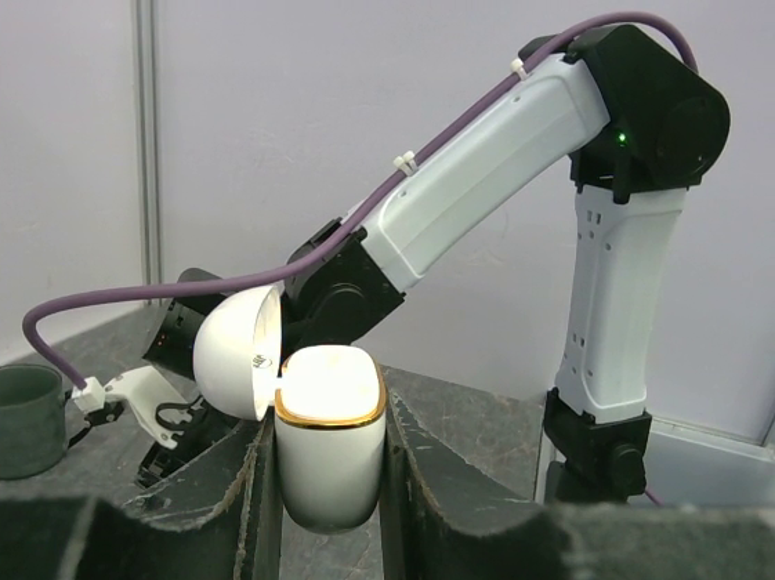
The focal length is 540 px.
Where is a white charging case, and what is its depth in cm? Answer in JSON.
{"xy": [328, 397], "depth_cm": 10.9}
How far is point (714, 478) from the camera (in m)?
0.666
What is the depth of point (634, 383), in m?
0.447
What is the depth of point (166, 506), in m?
0.074
